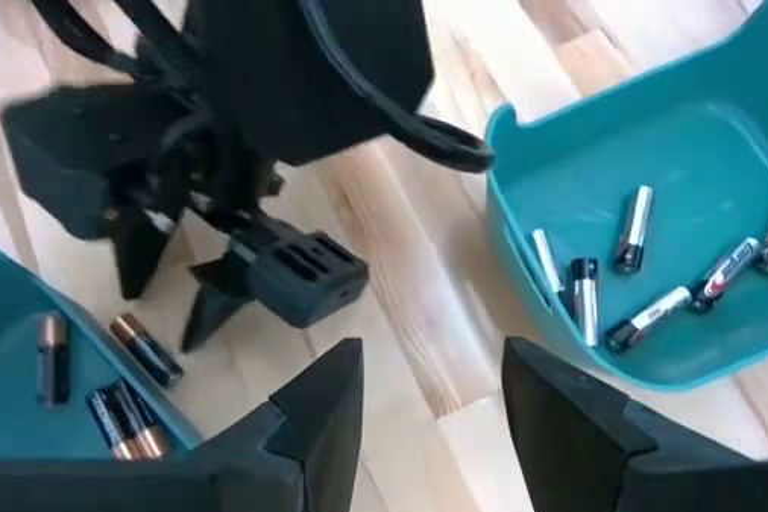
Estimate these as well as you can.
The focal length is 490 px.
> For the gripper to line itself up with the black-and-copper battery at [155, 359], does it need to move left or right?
left
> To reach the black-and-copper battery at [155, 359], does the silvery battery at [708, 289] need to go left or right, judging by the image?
left
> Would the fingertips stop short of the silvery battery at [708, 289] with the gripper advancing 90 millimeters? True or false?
True.
